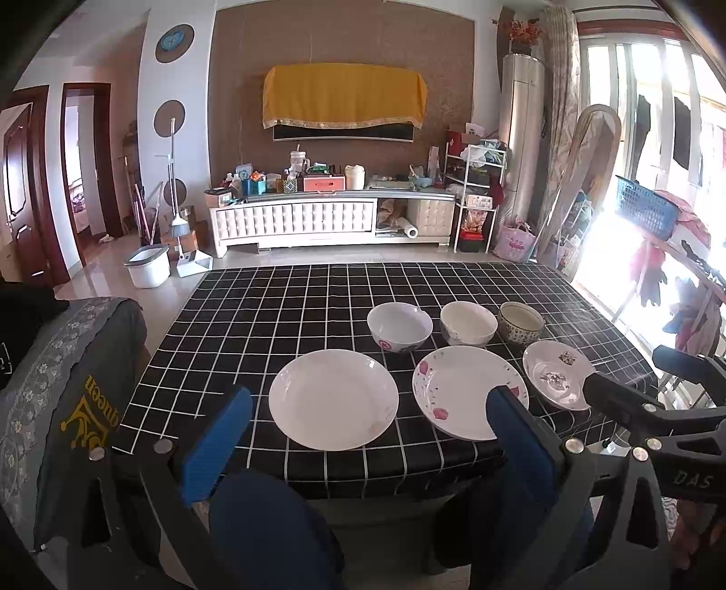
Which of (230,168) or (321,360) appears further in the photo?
(230,168)

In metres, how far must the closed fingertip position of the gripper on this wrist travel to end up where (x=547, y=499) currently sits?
0.097

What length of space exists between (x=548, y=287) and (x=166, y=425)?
0.961 m

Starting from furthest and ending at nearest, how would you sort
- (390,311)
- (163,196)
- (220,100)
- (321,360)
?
(163,196) > (220,100) > (390,311) > (321,360)

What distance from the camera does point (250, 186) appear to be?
154.1 cm

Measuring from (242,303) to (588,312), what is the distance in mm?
898

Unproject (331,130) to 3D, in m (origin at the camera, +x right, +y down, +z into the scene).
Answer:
(-0.241, -1.211, 1.645)

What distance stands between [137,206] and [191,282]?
0.932 meters

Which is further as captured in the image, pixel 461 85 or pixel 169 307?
pixel 461 85

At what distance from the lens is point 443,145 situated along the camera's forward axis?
1.837 meters

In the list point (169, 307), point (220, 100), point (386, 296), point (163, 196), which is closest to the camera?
point (386, 296)

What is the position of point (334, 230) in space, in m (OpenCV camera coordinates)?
(-0.215, -0.492, 1.792)

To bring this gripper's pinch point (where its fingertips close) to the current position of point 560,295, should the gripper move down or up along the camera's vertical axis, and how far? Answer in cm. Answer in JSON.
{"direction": "up", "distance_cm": 6.0}

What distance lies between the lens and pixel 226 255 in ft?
5.827

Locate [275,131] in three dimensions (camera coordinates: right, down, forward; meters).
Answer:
(-0.632, -1.199, 1.585)

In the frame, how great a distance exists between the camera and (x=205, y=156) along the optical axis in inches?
63.24

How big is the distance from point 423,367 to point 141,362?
2.525ft

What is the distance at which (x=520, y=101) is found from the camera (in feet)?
4.478

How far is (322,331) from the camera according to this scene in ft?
1.662

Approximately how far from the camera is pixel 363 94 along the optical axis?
4.980 ft

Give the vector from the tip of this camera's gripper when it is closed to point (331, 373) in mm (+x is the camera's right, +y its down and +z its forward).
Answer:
(-51, 68, 270)

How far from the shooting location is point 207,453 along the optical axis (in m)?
0.068

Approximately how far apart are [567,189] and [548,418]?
214.7 cm

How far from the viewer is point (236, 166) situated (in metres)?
1.720

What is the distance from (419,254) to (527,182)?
1.049 m

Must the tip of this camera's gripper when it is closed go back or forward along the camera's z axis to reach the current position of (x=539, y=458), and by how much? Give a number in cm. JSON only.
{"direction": "back", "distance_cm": 6.7}

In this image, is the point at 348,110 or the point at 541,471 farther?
the point at 348,110
